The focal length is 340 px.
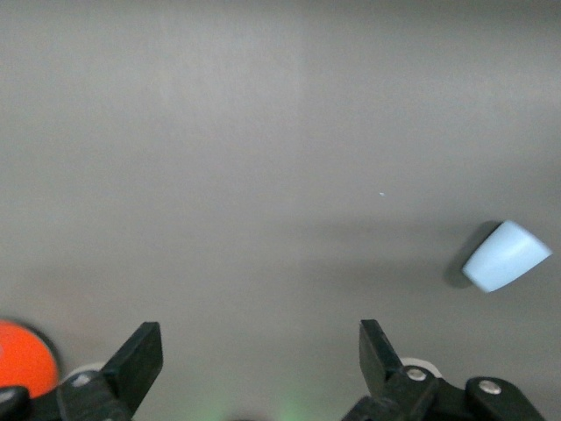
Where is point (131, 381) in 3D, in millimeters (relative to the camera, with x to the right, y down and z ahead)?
(-55, 61, 123)

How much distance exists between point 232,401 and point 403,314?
0.367m

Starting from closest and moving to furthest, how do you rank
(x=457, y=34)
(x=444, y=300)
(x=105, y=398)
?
(x=105, y=398), (x=457, y=34), (x=444, y=300)

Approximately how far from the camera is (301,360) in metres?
0.633

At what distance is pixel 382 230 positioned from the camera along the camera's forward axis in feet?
1.883

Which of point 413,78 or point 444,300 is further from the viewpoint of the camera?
point 444,300

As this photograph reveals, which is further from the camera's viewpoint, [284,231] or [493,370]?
[493,370]

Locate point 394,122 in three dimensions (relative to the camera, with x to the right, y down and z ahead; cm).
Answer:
(17.5, -14.5, 53.4)

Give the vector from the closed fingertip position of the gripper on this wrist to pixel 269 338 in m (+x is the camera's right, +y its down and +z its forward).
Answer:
(-0.015, 0.167, 0.459)

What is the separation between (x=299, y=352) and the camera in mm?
629

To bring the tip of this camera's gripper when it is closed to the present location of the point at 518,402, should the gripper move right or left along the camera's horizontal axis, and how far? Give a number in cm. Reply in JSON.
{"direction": "right", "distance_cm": 7.4}

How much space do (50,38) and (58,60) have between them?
3.3cm

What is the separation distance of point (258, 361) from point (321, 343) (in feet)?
0.406

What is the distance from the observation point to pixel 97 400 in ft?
0.314

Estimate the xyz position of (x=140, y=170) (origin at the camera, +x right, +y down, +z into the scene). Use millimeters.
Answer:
(-234, -72, 556)

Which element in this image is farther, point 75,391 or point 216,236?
point 216,236

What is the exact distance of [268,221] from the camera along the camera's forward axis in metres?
0.574

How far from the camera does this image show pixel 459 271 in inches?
23.18

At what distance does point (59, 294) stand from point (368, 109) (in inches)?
24.62

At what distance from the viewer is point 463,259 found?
58.4 cm

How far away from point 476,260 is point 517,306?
0.158 m

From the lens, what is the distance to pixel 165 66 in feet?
1.704

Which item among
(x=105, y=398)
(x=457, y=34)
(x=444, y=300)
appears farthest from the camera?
(x=444, y=300)

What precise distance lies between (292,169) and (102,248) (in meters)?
0.356

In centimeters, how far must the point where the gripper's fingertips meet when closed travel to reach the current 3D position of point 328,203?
41.7

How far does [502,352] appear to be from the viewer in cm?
62.3

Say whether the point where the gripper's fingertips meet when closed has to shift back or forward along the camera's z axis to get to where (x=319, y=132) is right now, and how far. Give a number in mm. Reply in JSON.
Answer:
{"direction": "forward", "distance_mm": 375}
